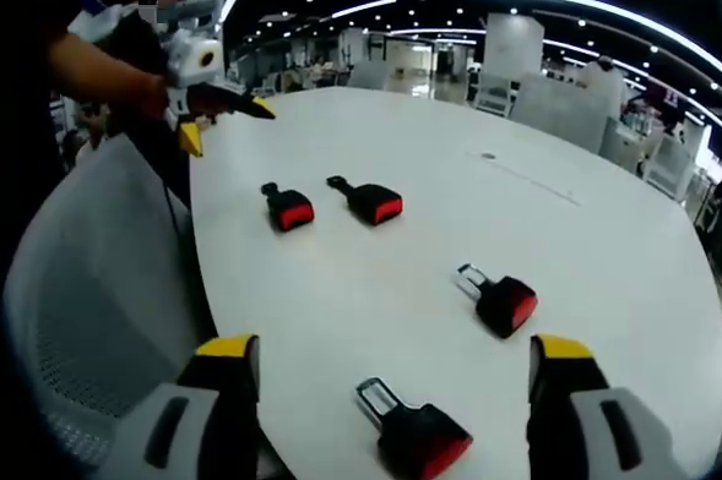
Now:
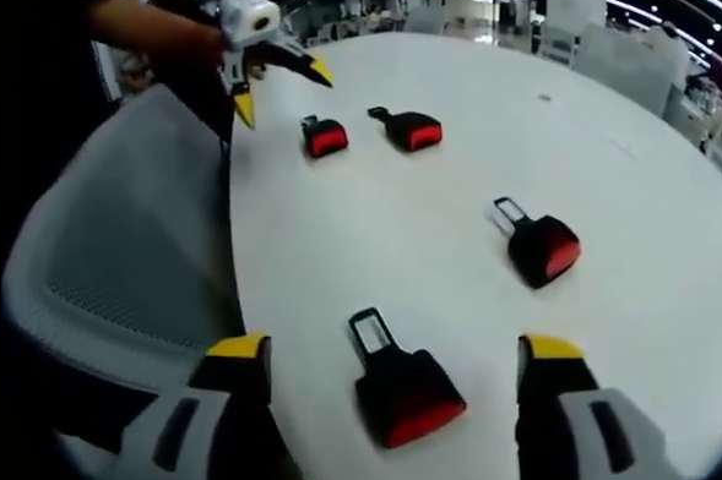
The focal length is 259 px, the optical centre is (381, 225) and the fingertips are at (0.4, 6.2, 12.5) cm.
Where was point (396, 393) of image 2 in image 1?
[419, 443]
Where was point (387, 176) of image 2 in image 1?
[356, 251]
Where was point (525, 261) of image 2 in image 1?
[492, 318]
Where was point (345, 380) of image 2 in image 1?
[366, 442]
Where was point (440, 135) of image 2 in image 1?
[401, 207]
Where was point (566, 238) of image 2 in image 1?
[525, 293]
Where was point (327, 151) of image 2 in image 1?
[295, 224]
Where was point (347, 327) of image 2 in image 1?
[355, 396]
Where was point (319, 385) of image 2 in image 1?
[342, 448]
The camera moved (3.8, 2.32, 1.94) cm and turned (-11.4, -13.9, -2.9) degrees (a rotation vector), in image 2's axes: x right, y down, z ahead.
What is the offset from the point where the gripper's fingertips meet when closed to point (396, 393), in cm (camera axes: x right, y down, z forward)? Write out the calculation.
In image 1: (419, 443)
Lens distortion: significant, but it mostly cancels in the depth
With the camera's turn undone = (419, 443) rotated by (11.4, 13.9, 2.9) degrees = (468, 379)
Shift in x = 468 − 396 = 72 px
Pixels from centre = 468 − 381 = 87 px
Depth = (focal length × move right − pixels from centre × move ahead) ÷ shift = (259 × 3.8 − 87 × 1.94) ÷ 72 = (984.2 − 168.78) ÷ 72 = 815.42 ÷ 72 = 11.3 cm
Right of the camera ≈ 0.8 cm
Down from the camera ≈ 8.7 cm
From the fingertips = (right, down, depth) − fingertips = (0.8, 8.7, 11.3) − (0.4, 6.2, 12.5) = (0.4, 2.5, -1.2) cm
Would the fingertips close on that exact spot? no
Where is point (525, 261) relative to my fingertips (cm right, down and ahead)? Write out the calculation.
In image 1: (492, 318)
Lens distortion: significant, but it mostly cancels in the depth
With the camera's turn undone = (492, 318) rotated by (11.4, 13.9, 2.9) degrees = (563, 279)
Shift in x = 563 − 525 = 38 px
Pixels from centre = 563 − 381 = 182 px
Depth = (focal length × move right − pixels from centre × move ahead) ÷ shift = (259 × 3.8 − 182 × 1.94) ÷ 38 = (984.2 − 353.08) ÷ 38 = 631.12 ÷ 38 = 16.6 cm
Right of the camera ≈ 10.4 cm
Down from the camera ≈ 2.6 cm
From the fingertips = (right, down, depth) − fingertips = (10.4, 2.6, 16.6) − (0.4, 6.2, 12.5) = (10.0, -3.6, 4.1) cm
Would the fingertips close on that exact spot? no
